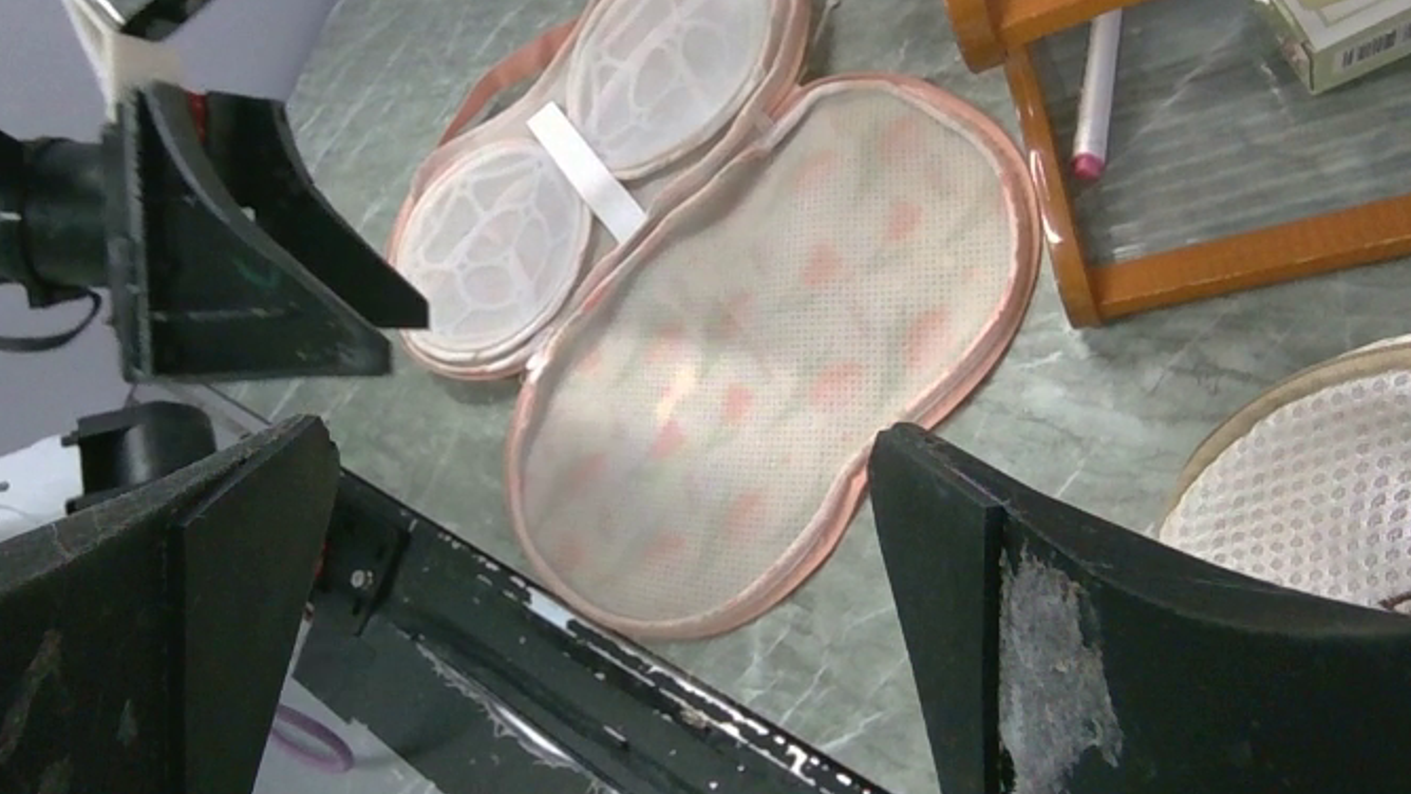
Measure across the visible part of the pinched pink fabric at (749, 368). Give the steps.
Actual size ≈ 32.1 cm
Endpoints: (555, 591), (975, 111)
Apparent size = √((975 − 555)² + (591 − 111)²) = 638 px
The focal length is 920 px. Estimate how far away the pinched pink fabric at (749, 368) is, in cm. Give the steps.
Depth = focal length × actual size / apparent size = 920 × 32.1 / 638 = 46.3 cm
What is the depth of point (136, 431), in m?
0.510
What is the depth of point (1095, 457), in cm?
36.3
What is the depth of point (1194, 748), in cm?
6.3
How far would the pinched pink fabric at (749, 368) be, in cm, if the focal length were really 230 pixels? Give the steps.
Depth = focal length × actual size / apparent size = 230 × 32.1 / 638 = 11.6 cm
